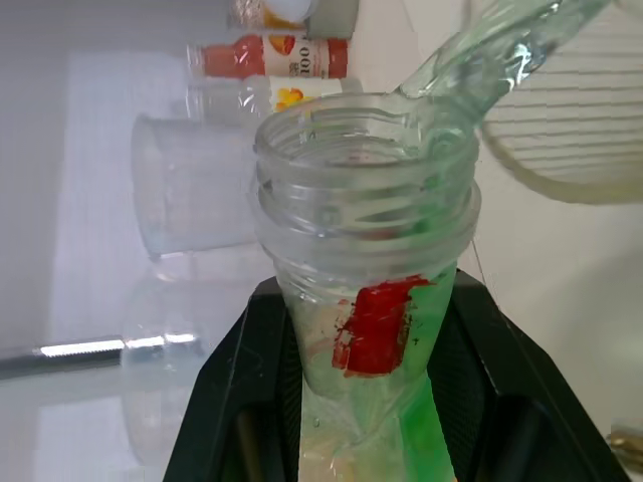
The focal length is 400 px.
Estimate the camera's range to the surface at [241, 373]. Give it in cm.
About 6.0 cm.
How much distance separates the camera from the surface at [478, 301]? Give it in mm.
About 67 mm.
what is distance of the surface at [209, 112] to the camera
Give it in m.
About 0.436 m.
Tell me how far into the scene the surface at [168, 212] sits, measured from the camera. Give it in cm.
About 42.2 cm.
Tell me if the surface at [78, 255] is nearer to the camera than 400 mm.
No.
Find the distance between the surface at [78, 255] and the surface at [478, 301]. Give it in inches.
About 28.1 in.
